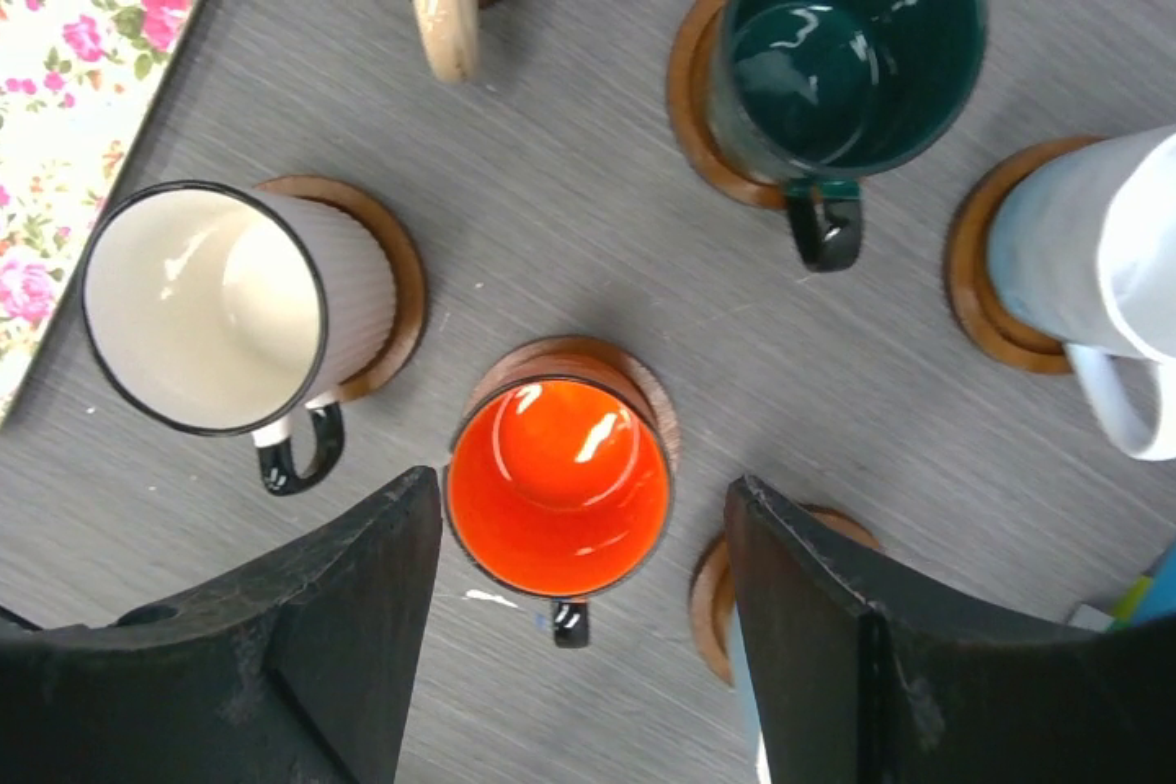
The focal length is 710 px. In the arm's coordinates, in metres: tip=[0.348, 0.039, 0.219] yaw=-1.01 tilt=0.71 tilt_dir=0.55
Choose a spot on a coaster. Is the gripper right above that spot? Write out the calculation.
Coaster: pixel (332, 191)
Where the gripper would land: (581, 370)
Error right in the image ≈ -0.116 m
Error up in the image ≈ 0.085 m
Image right, in the arm's axes = (cos(yaw), sin(yaw)) = (cos(-1.01), sin(-1.01)) = (0.532, -0.847)
Image up, in the arm's axes = (-sin(yaw), cos(yaw)) = (0.847, 0.532)
Move = error right * image right + error up * image up = -0.116 * (0.532, -0.847) + 0.085 * (0.847, 0.532) = (0.010, 0.143) m
Target = tip + move = (0.348, 0.039) + (0.010, 0.143) = (0.358, 0.182) m
Distance to move = sqrt(0.010^2 + 0.143^2) = 0.143 m
Lined up (within 0.02 m)? 0.143 >= 0.02, so no
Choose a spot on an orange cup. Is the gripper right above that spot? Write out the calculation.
Orange cup: pixel (559, 474)
Where the gripper would land: (581, 370)
Error right in the image ≈ -0.010 m
Error up in the image ≈ -0.050 m
Image right, in the arm's axes = (cos(yaw), sin(yaw)) = (cos(-1.01), sin(-1.01)) = (0.532, -0.847)
Image up, in the arm's axes = (-sin(yaw), cos(yaw)) = (0.847, 0.532)
Move = error right * image right + error up * image up = -0.010 * (0.532, -0.847) + (-0.050) * (0.847, 0.532) = (-0.048, -0.018) m
Target = tip + move = (0.348, 0.039) + (-0.048, -0.018) = (0.300, 0.021) m
Distance to move = sqrt((-0.048)^2 + (-0.018)^2) = 0.051 m
Lined up (within 0.02 m)? 0.051 >= 0.02, so no
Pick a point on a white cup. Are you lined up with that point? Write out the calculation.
White cup: pixel (240, 298)
Where the gripper would land: (581, 370)
Error right in the image ≈ -0.141 m
Error up in the image ≈ 0.037 m
Image right, in the arm's axes = (cos(yaw), sin(yaw)) = (cos(-1.01), sin(-1.01)) = (0.532, -0.847)
Image up, in the arm's axes = (-sin(yaw), cos(yaw)) = (0.847, 0.532)
Move = error right * image right + error up * image up = -0.141 * (0.532, -0.847) + 0.037 * (0.847, 0.532) = (-0.044, 0.139) m
Target = tip + move = (0.348, 0.039) + (-0.044, 0.139) = (0.304, 0.178) m
Distance to move = sqrt((-0.044)^2 + 0.139^2) = 0.146 m
Lined up (within 0.02 m)? 0.146 >= 0.02, so no
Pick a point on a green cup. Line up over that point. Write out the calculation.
Green cup: pixel (841, 74)
Where the gripper would land: (581, 370)
Error right in the image ≈ 0.115 m
Error up in the image ≈ 0.134 m
Image right, in the arm's axes = (cos(yaw), sin(yaw)) = (cos(-1.01), sin(-1.01)) = (0.532, -0.847)
Image up, in the arm's axes = (-sin(yaw), cos(yaw)) = (0.847, 0.532)
Move = error right * image right + error up * image up = 0.115 * (0.532, -0.847) + 0.134 * (0.847, 0.532) = (0.175, -0.026) m
Target = tip + move = (0.348, 0.039) + (0.175, -0.026) = (0.523, 0.013) m
Distance to move = sqrt(0.175^2 + (-0.026)^2) = 0.177 m
Lined up before moving (within 0.02 m)? 0.177 >= 0.02, so no
